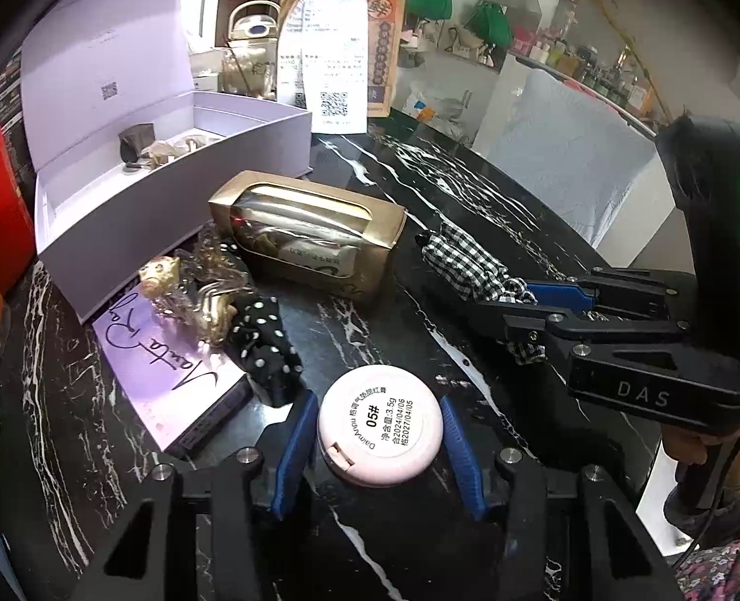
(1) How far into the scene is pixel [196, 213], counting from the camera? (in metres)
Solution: 0.171
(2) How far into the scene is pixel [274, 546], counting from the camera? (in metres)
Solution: 0.083
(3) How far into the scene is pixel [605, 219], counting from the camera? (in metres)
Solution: 0.601
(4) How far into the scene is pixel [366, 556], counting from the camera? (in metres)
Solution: 0.086
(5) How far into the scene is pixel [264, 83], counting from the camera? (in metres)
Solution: 0.374
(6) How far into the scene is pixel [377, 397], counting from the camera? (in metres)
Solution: 0.108
